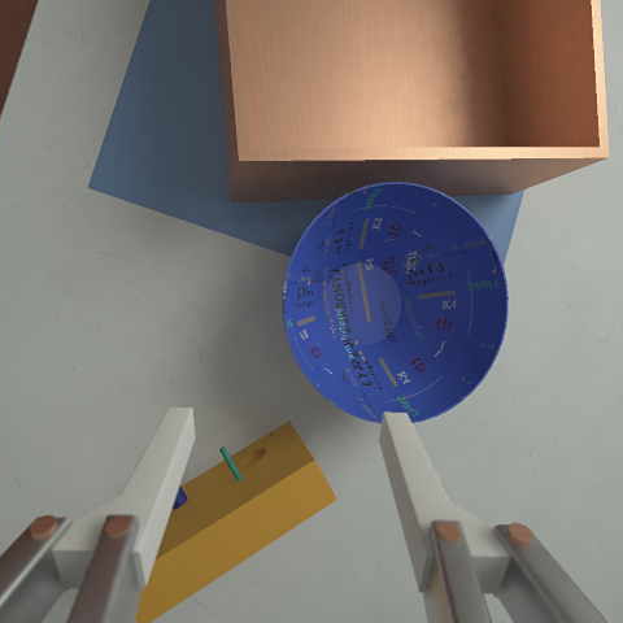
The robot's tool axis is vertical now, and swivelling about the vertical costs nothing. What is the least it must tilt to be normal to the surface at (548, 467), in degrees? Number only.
0
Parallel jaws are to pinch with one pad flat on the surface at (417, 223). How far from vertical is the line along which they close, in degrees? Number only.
59
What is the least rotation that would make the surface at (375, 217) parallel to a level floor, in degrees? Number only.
57
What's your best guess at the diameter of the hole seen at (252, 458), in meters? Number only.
0.026
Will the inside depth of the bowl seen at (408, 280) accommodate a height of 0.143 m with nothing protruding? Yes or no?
no
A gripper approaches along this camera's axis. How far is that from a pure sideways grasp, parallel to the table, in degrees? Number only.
77
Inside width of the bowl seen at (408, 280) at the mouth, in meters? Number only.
0.180
